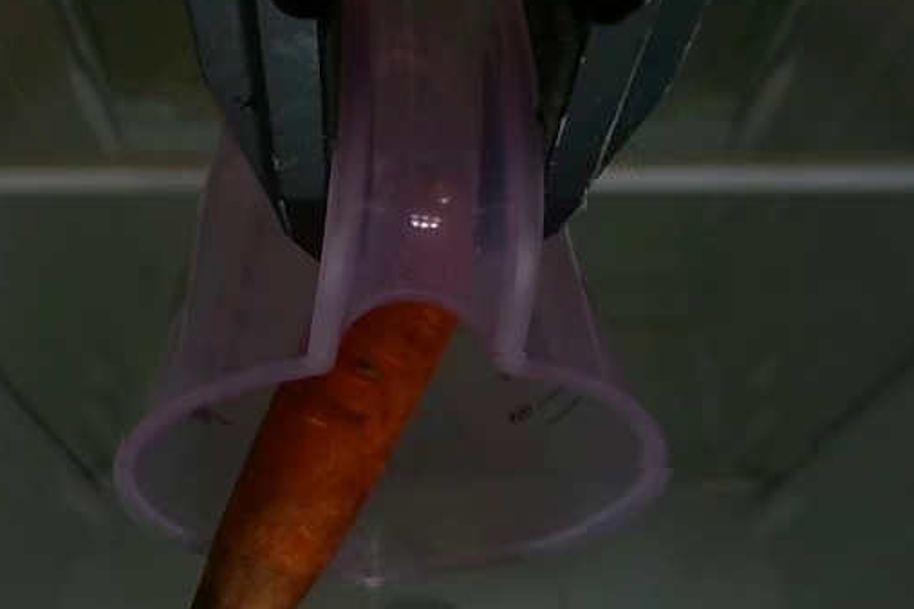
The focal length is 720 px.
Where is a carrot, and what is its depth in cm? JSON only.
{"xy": [329, 430], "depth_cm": 11.4}
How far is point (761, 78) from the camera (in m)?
0.450
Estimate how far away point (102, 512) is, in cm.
46.3
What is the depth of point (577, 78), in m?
0.069
